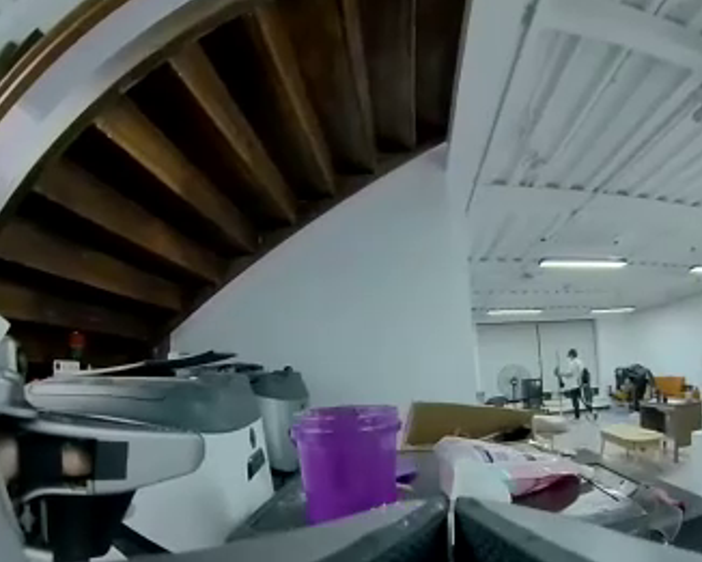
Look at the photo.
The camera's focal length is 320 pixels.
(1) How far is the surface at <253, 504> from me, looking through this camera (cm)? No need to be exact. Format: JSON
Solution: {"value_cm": 66}
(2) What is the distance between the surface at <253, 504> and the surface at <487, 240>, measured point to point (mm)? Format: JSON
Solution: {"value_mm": 3460}
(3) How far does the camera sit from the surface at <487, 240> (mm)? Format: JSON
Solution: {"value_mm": 3469}
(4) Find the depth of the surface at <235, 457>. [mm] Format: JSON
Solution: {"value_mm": 666}
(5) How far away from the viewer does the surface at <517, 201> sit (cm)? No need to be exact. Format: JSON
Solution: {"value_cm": 264}
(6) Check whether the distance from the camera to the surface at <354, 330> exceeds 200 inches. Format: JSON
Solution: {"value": false}
